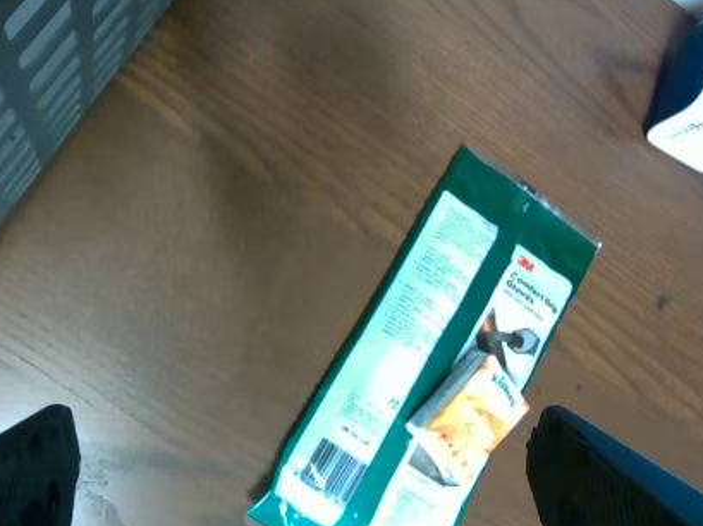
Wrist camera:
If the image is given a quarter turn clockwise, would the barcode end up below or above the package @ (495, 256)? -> above
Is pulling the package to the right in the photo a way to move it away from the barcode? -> yes
